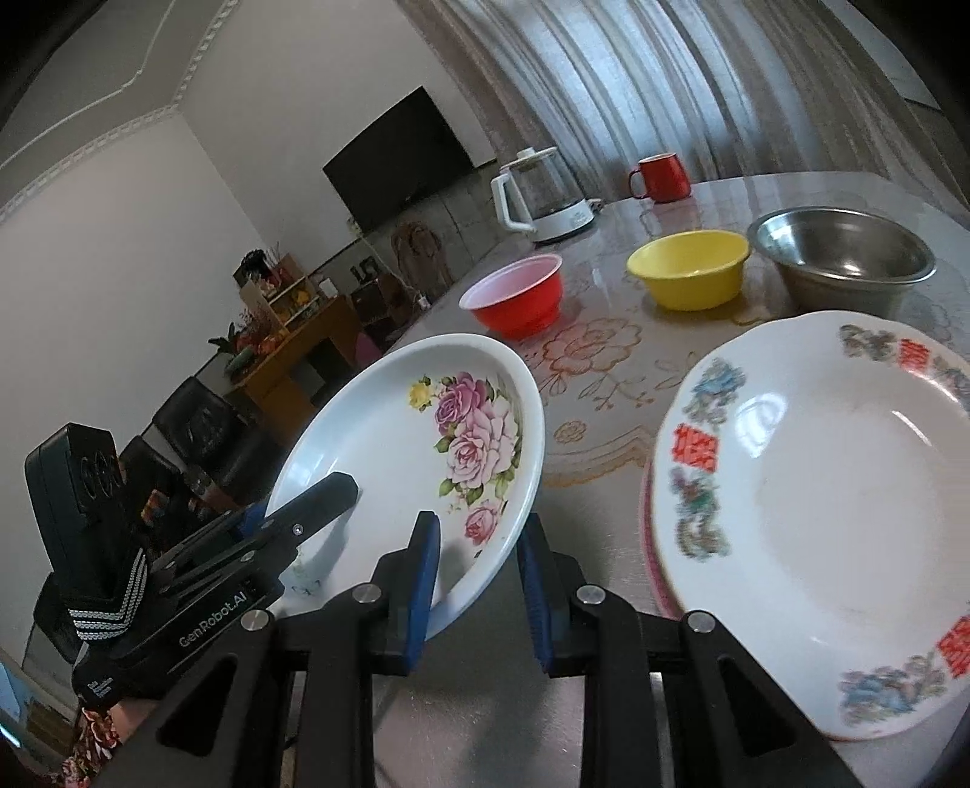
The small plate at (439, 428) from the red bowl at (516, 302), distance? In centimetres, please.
Approximately 20.2 centimetres.
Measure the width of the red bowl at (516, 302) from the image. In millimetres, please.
Approximately 90 millimetres.
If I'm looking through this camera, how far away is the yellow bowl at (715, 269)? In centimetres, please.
Approximately 21.6 centimetres.
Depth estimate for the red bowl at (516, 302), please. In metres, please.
Approximately 0.329 metres.
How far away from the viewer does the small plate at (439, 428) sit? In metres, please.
Approximately 0.171 metres.
